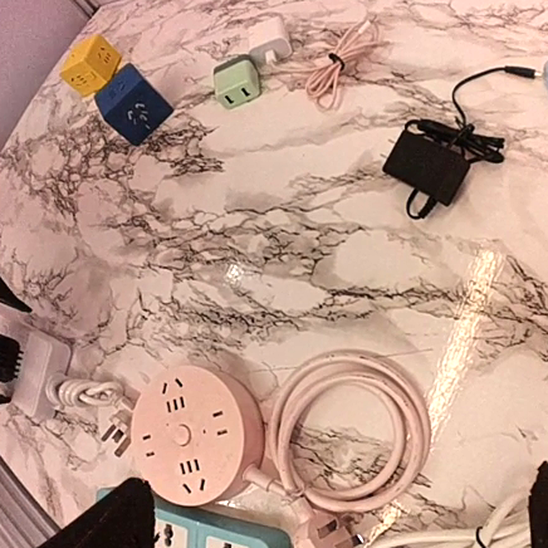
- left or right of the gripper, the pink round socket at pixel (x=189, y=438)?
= left
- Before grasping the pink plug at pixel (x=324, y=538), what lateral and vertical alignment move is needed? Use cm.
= left 0.5 / down 14.6
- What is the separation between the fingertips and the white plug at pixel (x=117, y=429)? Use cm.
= 28.3
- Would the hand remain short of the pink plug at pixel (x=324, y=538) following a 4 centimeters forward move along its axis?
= Yes
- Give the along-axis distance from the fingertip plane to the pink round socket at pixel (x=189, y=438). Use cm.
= 14.1
